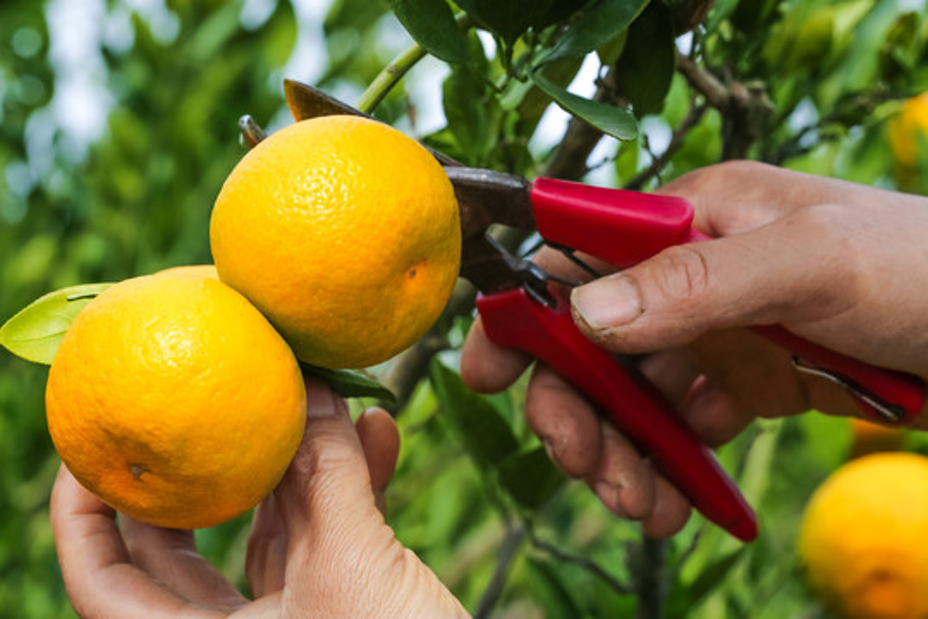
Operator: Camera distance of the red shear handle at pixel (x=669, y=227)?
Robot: 38.7 cm
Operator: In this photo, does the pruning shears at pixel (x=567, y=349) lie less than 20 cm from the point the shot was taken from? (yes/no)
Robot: no
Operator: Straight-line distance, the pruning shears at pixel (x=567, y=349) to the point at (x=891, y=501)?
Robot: 16.1 cm
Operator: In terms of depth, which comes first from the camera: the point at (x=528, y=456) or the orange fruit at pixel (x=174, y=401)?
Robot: the orange fruit at pixel (x=174, y=401)
